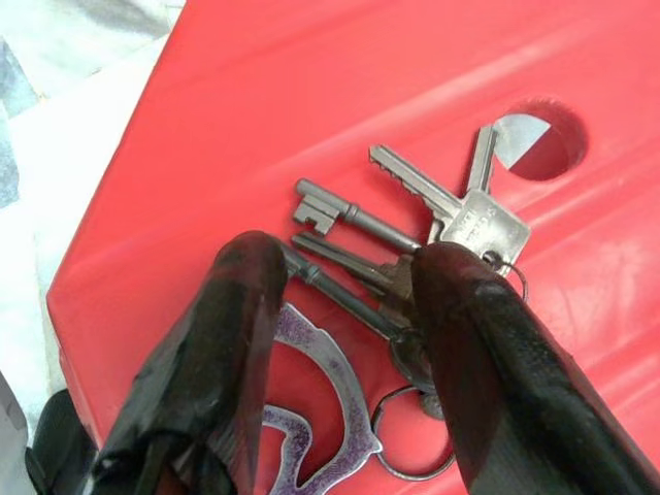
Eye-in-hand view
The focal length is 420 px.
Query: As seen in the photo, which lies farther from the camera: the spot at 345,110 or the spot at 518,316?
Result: spot at 345,110
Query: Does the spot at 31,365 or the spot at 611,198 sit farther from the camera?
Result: spot at 31,365
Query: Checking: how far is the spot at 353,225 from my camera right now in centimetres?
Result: 11.7
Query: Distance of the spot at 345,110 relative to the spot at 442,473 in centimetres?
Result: 10.5
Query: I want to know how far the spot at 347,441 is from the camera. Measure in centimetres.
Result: 10.6
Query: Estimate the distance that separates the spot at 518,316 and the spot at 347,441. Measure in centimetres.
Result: 6.3
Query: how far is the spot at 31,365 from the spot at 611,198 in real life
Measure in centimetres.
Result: 63.9
